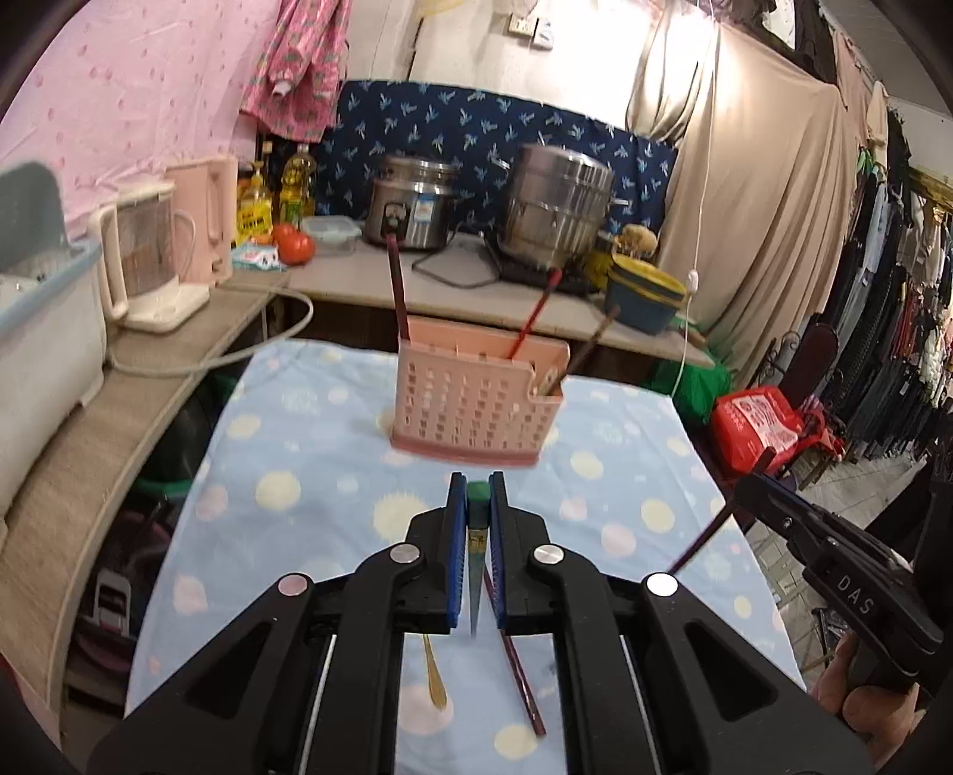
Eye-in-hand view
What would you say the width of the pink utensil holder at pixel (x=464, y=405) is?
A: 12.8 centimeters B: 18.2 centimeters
B: 18.2 centimeters

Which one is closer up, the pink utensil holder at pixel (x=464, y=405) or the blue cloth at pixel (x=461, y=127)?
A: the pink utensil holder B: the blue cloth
A: the pink utensil holder

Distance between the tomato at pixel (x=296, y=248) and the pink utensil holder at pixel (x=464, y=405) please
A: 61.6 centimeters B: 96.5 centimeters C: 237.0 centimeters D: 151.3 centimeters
A: 61.6 centimeters

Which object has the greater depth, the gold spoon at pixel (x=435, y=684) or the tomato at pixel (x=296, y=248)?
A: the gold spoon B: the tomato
B: the tomato

